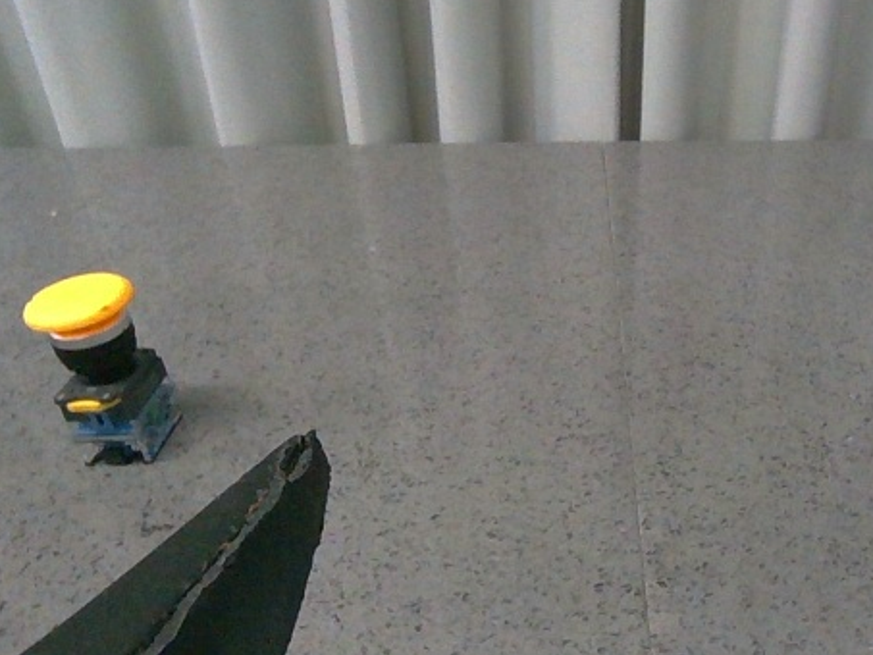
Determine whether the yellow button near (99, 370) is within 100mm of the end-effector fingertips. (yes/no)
No
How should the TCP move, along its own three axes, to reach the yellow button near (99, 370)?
187mm to the left; 111mm down; 165mm forward
